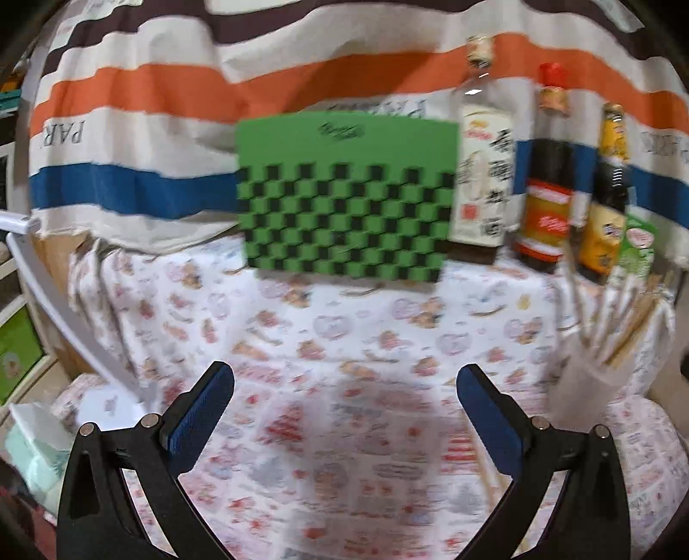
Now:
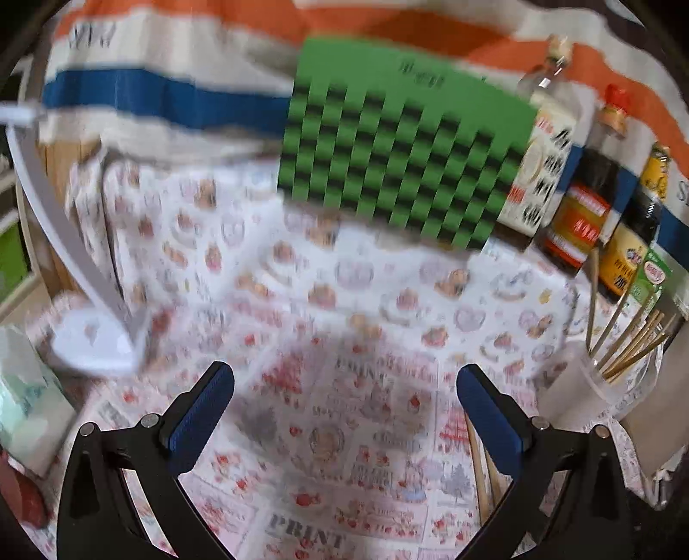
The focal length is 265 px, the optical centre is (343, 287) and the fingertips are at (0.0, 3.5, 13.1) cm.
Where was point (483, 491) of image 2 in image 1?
[493, 504]
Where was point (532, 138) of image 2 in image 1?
[471, 152]
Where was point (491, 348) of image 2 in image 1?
[485, 364]
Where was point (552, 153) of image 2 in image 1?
[497, 158]
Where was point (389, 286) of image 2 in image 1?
[368, 330]
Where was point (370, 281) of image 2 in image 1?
[349, 328]
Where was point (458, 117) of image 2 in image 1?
[383, 161]
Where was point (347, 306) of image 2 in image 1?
[334, 356]
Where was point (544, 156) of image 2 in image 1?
[488, 164]
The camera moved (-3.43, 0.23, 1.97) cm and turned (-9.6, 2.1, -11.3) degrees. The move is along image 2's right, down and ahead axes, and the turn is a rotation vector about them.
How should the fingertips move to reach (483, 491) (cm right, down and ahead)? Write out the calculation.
In image 1: (493, 504)
Lens distortion: too large to triangulate
Depth by eye ~ 15.9 cm
Right of the camera ~ 12.6 cm
Down from the camera ~ 18.3 cm
From the fingertips = (right, down, depth) - fingertips = (12.6, 18.3, 15.9) - (0.0, 3.5, 13.1) = (12.6, 14.8, 2.8) cm
Would the fingertips close on that exact spot? no
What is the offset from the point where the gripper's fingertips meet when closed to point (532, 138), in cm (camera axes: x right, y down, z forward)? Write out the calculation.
In image 1: (471, 152)
Lens distortion: too large to triangulate
Depth by eye ~ 16.9 cm
Right of the camera ~ 17.6 cm
Down from the camera ~ -13.8 cm
From the fingertips = (right, down, depth) - fingertips = (17.6, -13.8, 16.9) - (0.0, 3.5, 13.1) = (17.6, -17.3, 3.8) cm
Would the fingertips close on that exact spot? no
